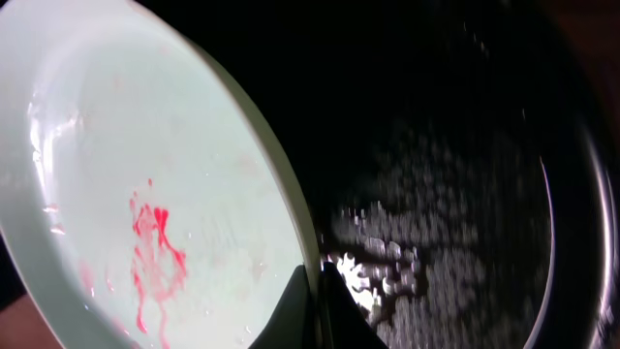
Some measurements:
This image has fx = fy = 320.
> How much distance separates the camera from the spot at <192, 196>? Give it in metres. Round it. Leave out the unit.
0.12
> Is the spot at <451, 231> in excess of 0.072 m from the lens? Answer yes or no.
yes
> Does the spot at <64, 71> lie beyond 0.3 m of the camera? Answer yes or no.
no
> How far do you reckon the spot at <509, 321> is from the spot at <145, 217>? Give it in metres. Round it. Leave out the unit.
0.17
